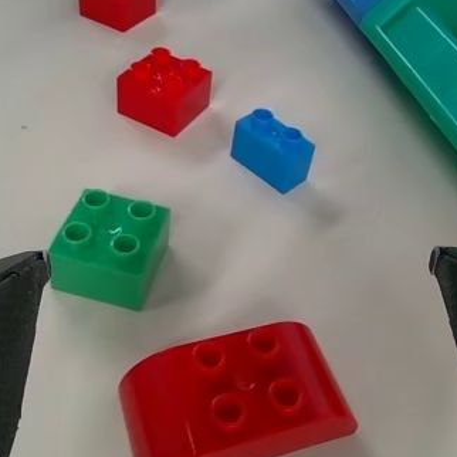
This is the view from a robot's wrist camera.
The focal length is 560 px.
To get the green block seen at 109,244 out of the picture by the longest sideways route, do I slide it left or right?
right
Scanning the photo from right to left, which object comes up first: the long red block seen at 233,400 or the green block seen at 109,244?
the long red block
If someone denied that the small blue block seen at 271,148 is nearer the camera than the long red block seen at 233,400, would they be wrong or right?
right
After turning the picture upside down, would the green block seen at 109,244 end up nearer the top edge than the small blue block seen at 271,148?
yes
